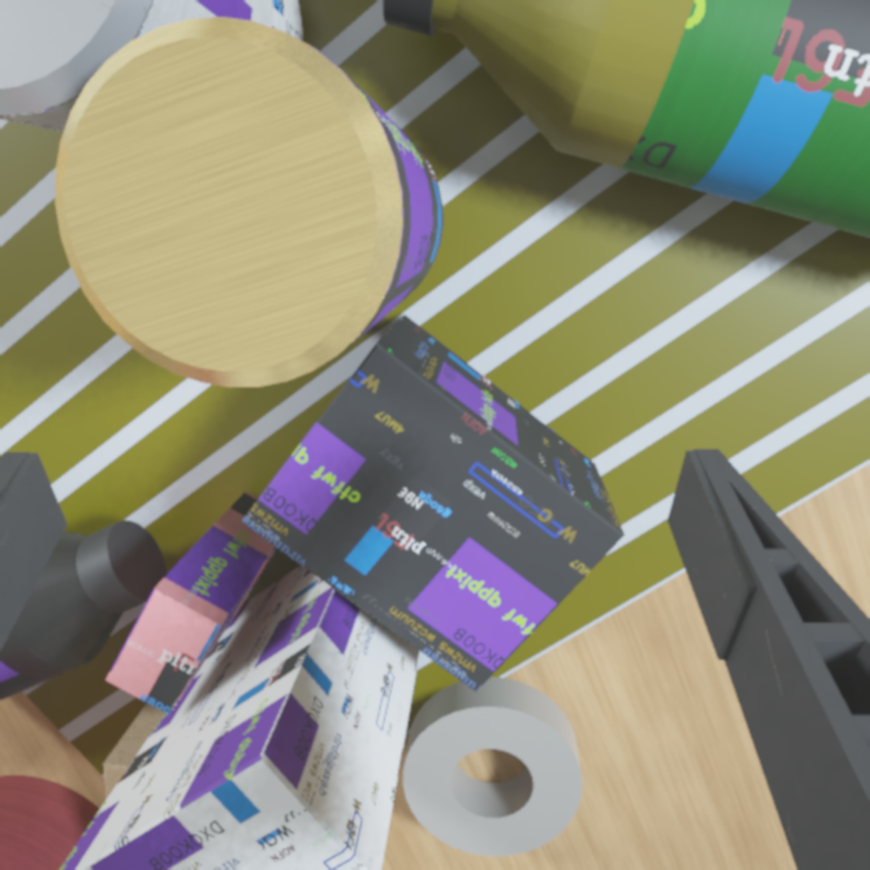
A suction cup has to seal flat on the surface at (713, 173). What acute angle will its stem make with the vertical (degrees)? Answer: 66 deg
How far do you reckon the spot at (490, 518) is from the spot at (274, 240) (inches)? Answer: 4.1 in
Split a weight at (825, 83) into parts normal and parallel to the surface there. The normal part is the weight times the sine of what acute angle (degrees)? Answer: 76 deg
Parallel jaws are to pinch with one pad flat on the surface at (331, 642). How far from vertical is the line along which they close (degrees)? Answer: 90 deg
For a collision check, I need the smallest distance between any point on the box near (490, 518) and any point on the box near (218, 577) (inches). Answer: 0.8 in
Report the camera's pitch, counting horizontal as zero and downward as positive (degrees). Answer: 74 deg
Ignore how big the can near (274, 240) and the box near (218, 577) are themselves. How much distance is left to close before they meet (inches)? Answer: 2.9 in
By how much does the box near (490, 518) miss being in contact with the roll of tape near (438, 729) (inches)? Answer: 1.5 in
